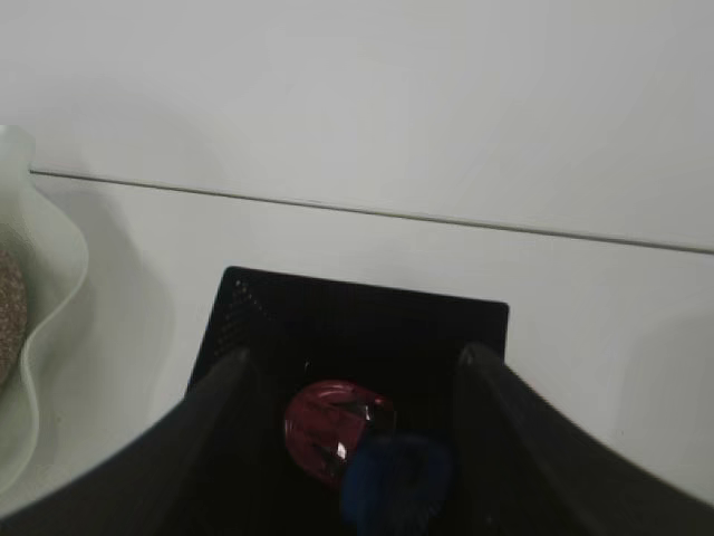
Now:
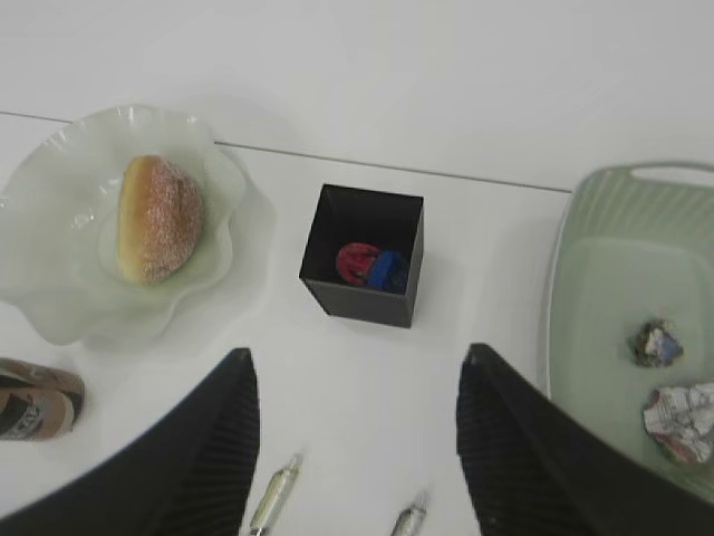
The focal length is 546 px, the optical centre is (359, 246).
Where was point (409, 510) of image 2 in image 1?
out of view
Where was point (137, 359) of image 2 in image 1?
out of view
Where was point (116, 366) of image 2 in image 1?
out of view
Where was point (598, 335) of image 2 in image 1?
out of view
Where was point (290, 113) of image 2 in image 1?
[205, 118]
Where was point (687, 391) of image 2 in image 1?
out of view
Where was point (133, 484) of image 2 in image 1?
on the gripper
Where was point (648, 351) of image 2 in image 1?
out of view
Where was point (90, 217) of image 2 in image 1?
out of view
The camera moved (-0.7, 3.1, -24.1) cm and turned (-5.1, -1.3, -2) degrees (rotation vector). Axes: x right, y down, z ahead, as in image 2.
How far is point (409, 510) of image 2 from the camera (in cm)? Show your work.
In image 1: out of view, so can't triangulate
Estimated depth ≈ 39.6 cm
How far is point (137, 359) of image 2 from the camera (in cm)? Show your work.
In image 1: out of view, so can't triangulate
Estimated depth ≈ 46.8 cm
